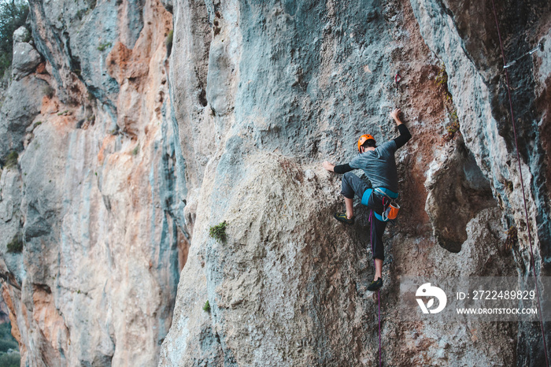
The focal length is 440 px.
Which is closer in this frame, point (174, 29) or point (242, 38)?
point (242, 38)

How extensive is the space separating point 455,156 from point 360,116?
1344 millimetres

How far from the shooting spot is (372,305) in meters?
5.61

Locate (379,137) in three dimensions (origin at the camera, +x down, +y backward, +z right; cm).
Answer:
(-63, -594, 141)

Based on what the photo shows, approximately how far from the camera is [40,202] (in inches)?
608

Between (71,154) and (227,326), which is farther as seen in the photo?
(71,154)

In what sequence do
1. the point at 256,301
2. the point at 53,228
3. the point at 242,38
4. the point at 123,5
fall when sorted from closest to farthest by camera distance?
the point at 256,301 < the point at 242,38 < the point at 123,5 < the point at 53,228

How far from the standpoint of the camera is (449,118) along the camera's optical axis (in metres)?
5.58

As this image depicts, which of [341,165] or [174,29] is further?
[174,29]

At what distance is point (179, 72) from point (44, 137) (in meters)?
9.48

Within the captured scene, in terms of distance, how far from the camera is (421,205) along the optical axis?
5719 mm

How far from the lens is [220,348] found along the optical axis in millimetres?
5855

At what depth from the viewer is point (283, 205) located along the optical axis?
18.8 ft

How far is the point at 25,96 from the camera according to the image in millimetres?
17250

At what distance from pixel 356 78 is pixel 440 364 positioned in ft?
12.6

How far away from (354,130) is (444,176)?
4.39ft

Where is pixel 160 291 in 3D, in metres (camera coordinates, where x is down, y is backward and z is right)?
(2.68, -10.89, -2.85)

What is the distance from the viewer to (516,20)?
13.2 feet

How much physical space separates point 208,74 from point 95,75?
695 centimetres

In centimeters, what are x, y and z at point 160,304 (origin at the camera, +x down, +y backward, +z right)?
(300, -1085, -286)

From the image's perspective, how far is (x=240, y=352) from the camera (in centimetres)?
548

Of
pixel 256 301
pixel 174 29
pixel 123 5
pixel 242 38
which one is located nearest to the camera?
pixel 256 301

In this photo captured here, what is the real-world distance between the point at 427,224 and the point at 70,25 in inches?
510
